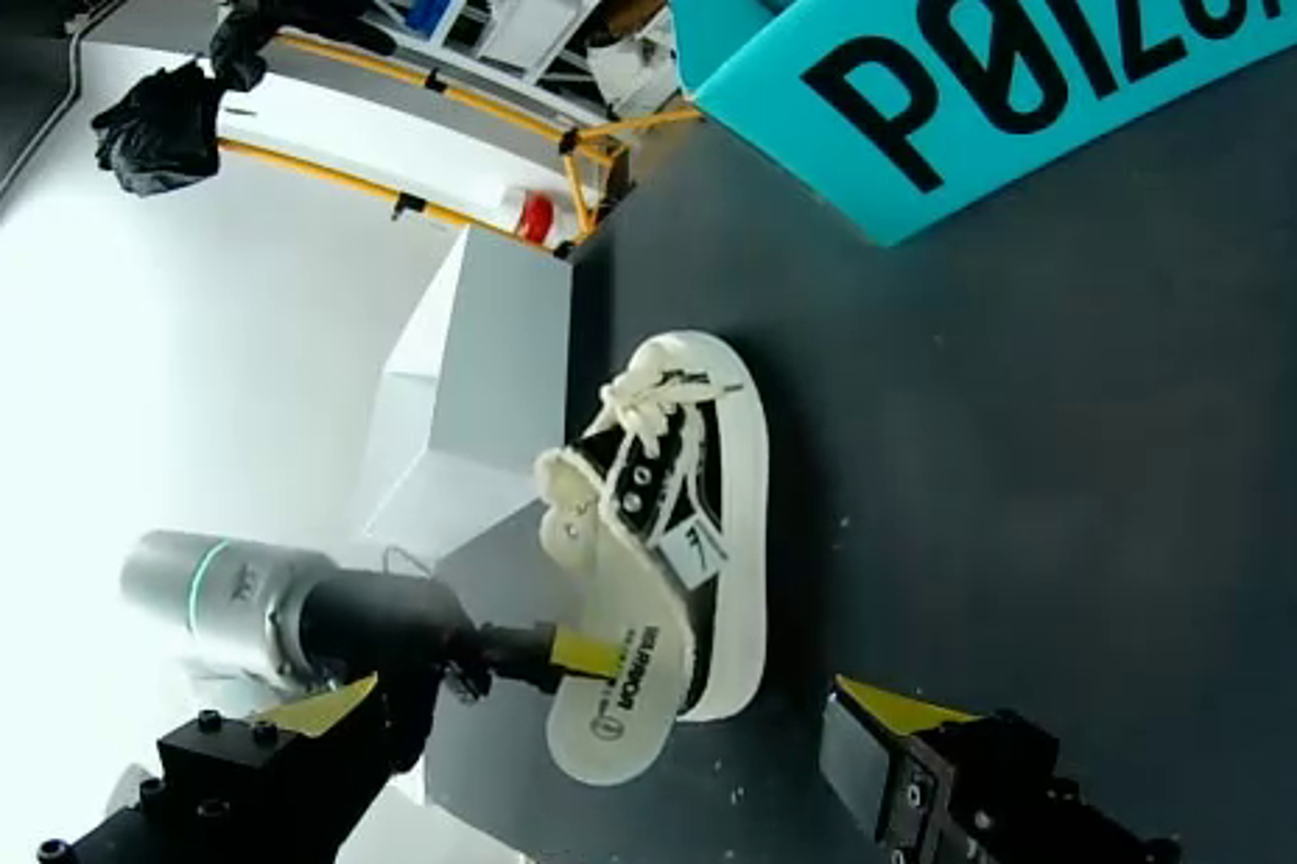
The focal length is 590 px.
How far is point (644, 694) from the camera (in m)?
0.296
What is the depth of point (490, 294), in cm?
60.5
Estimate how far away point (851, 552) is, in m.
0.292
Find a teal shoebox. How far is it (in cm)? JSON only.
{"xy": [965, 65], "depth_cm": 17.4}
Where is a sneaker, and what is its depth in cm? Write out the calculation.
Pixel: (655, 493)
Edge pixels: (552, 557), (761, 557)
Size in the image = 761 - 552 = 209 px
True size ≈ 11.9 cm
Depth = focal length * true size / size in the image = 590 * 11.9 / 209 = 33.6 cm
